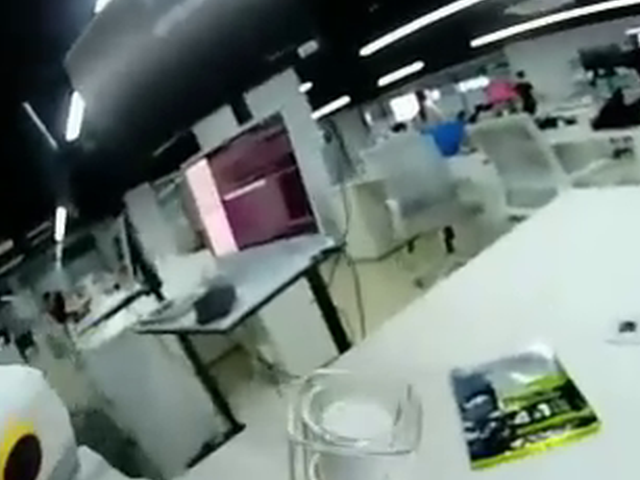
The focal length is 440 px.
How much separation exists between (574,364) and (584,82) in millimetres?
4941

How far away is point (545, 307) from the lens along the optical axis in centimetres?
50.7

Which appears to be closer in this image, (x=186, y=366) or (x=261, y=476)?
(x=261, y=476)

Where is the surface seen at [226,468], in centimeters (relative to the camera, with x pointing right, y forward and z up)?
(-11.0, 44.2, -25.2)

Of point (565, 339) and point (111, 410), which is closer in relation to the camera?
point (565, 339)

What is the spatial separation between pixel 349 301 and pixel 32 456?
9.588ft

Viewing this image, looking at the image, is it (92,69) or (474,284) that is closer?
(474,284)

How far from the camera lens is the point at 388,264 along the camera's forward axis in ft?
11.329

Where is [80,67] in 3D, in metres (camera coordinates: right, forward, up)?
(-0.531, 0.849, 0.426)

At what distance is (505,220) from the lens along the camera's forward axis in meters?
2.176

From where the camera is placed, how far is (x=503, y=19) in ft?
14.483

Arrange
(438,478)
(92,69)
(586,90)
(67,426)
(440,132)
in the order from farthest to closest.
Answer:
(586,90) → (440,132) → (92,69) → (438,478) → (67,426)

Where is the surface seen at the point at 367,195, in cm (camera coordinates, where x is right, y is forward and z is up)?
(36.2, 338.8, 35.1)

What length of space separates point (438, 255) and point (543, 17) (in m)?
3.453

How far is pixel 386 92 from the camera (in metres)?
5.400

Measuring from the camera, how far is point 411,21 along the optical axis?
4733 mm

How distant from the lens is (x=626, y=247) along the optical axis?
583 mm

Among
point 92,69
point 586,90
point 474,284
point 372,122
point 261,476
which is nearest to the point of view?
point 261,476

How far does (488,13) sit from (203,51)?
498.8 cm

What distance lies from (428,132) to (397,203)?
62.1 cm

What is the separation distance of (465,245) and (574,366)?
2.285 m

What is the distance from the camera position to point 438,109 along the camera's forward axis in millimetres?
5191

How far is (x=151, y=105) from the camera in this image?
30.56 inches
